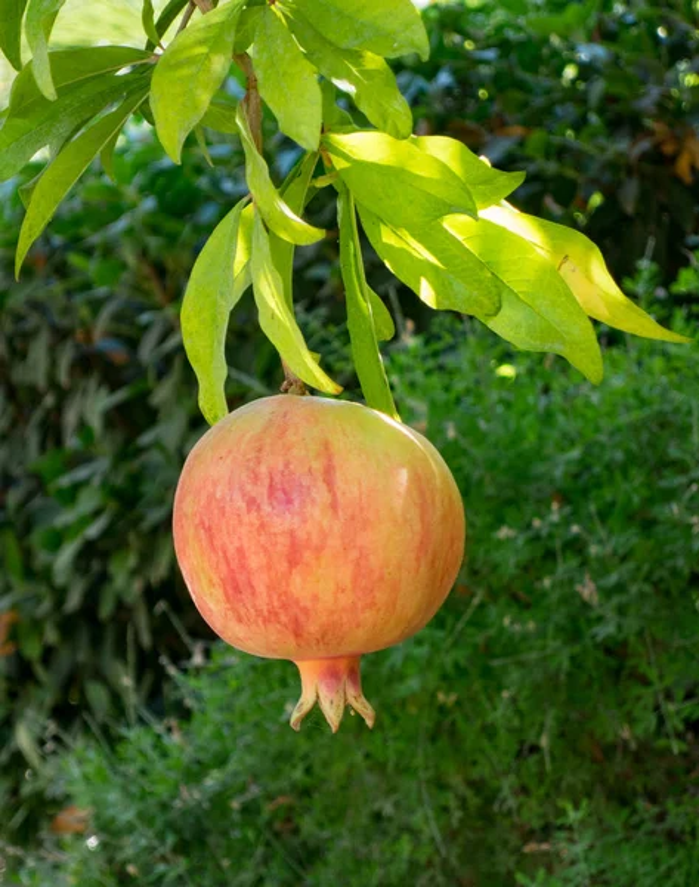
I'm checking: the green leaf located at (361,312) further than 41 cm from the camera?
Yep.
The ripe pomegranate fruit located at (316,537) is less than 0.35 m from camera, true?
Nope.
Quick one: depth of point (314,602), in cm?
55.9 cm.
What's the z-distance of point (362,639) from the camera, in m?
0.566 m.
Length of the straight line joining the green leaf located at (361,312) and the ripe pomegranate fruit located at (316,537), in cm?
8.9 cm.
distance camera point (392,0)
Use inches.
21.9 in.
